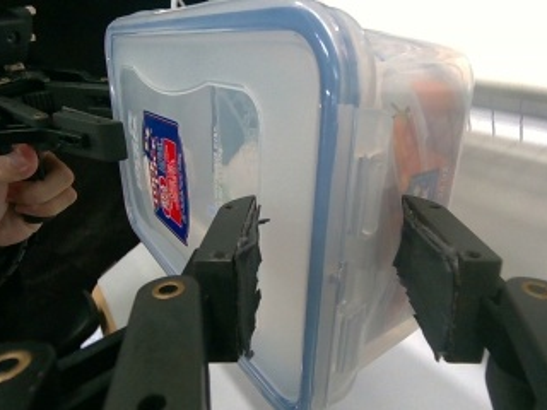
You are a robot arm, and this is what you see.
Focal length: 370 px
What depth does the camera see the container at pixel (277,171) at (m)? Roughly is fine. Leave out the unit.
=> 0.10
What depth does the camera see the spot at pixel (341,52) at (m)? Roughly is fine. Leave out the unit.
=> 0.08
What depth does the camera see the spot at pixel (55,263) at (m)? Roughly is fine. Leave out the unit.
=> 1.22
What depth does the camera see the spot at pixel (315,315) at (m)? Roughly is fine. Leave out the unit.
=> 0.09
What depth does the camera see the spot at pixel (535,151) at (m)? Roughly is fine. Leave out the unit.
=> 0.31
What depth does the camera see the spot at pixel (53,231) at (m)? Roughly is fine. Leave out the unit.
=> 1.19
